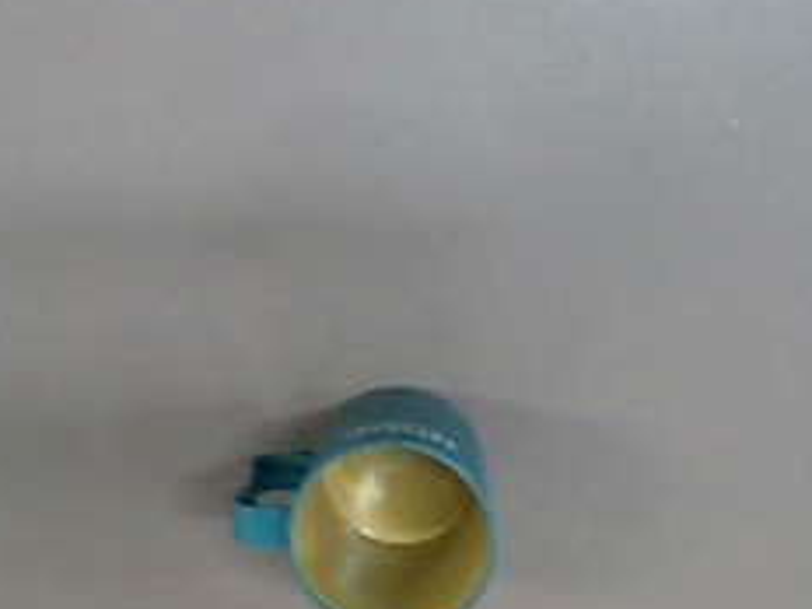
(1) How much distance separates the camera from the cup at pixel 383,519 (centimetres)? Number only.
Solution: 61
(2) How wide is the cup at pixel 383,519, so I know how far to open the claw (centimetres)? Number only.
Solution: 9
